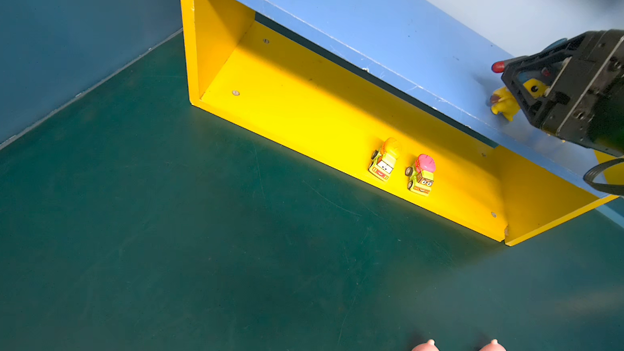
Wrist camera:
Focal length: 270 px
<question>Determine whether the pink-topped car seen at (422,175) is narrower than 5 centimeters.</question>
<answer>yes</answer>
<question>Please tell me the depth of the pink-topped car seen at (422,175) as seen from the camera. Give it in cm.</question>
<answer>36.2</answer>
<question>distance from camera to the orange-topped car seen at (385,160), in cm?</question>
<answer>34.9</answer>
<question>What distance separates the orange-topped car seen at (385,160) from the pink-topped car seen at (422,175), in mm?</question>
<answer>57</answer>
